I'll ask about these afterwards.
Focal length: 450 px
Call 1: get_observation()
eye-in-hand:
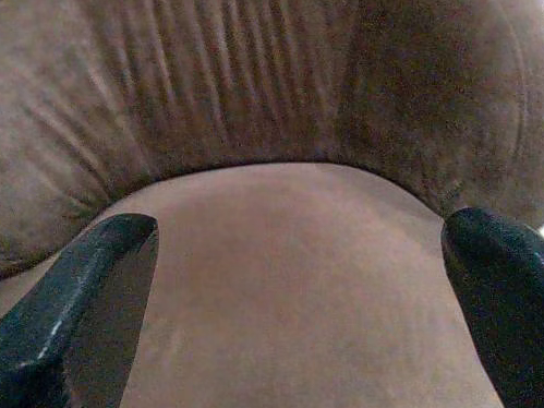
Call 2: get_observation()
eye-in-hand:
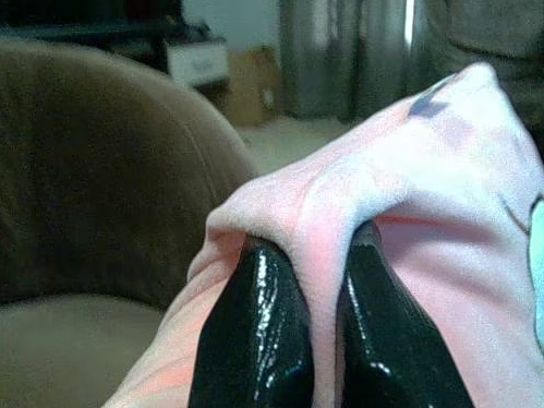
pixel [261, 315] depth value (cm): 6.5
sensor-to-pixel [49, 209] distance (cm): 55.2
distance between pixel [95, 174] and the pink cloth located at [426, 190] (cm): 48.7
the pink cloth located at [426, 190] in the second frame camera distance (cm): 11.5
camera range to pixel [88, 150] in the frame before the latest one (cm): 65.4
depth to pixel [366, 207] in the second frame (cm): 8.7
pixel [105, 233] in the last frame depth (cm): 54.5
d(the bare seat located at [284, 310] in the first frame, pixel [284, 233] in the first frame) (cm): 12.0
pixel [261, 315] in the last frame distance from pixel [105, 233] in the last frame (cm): 52.1
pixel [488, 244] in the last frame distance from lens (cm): 12.8
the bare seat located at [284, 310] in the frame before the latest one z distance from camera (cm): 48.6
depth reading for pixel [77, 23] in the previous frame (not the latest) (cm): 62.9
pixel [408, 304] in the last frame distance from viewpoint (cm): 6.7
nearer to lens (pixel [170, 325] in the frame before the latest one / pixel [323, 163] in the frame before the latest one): pixel [170, 325] in the frame before the latest one
